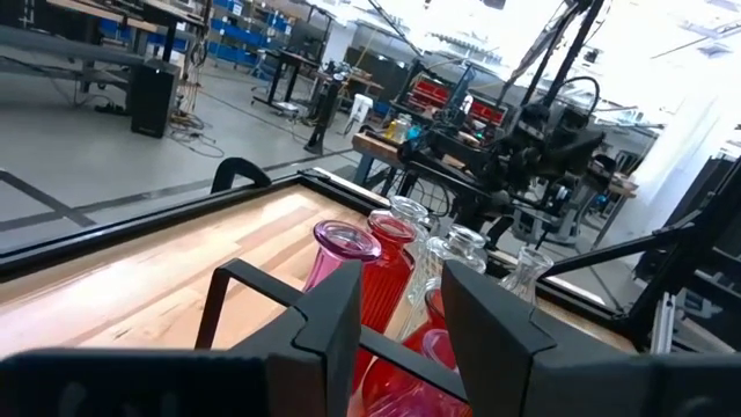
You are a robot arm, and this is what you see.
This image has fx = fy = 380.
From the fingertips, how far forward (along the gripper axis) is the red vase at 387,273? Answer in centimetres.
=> 12
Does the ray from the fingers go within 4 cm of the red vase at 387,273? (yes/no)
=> No.
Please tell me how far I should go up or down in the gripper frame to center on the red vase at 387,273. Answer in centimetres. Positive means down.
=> 7
